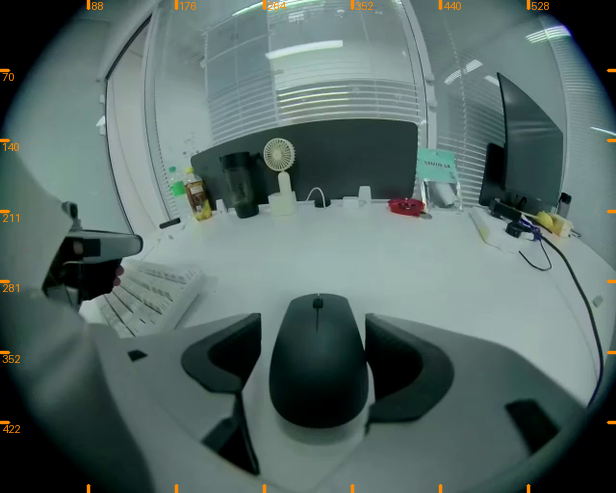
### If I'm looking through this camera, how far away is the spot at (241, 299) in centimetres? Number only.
15.5

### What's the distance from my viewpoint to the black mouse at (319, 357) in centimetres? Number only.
7.5

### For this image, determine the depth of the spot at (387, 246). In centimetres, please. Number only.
22.6

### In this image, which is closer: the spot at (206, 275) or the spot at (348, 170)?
spot at (206, 275)

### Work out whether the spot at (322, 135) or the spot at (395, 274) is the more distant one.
spot at (322, 135)

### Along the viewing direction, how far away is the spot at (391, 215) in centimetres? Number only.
34.5

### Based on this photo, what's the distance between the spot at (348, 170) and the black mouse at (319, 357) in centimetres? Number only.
44.3

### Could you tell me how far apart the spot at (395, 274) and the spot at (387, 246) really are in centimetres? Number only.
7.2

